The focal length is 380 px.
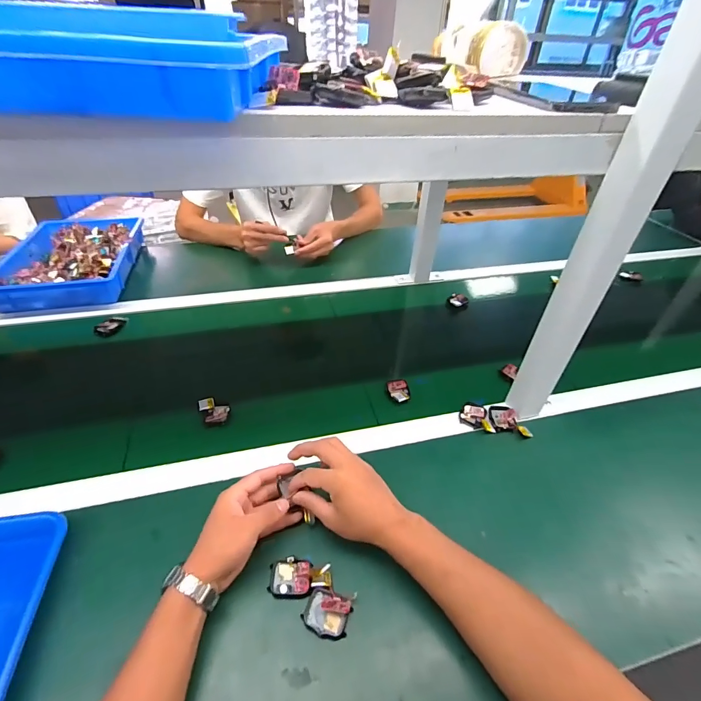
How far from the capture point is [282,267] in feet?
3.375

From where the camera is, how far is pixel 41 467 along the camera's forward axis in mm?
569

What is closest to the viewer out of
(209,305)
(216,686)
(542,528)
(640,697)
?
(640,697)

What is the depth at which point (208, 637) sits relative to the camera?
0.368 metres

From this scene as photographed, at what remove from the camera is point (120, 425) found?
68.6cm

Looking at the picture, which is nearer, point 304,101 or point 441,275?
point 304,101

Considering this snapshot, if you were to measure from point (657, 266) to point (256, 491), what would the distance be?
61.85 inches

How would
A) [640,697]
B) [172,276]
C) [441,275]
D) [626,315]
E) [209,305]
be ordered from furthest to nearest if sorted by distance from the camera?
[626,315], [172,276], [441,275], [209,305], [640,697]

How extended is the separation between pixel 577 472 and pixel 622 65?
1.714 feet

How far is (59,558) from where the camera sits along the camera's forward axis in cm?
40.7

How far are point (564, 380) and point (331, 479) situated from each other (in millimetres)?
1676

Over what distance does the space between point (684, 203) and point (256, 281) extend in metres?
1.255

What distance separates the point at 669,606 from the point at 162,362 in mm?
838

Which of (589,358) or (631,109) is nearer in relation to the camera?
(631,109)

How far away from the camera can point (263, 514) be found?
1.349 ft

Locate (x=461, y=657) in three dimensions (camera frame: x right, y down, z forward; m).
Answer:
(0.106, 0.294, 0.365)

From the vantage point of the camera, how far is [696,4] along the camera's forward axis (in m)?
0.306

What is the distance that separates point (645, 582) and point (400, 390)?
1.229 ft

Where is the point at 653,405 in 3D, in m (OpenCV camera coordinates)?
(0.489, 0.089, 0.615)

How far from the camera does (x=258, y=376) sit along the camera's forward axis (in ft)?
2.811

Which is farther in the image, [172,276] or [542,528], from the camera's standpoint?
[172,276]

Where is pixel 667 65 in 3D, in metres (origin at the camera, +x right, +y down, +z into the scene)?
(0.276, -0.248, 0.332)

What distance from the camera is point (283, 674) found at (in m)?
0.359
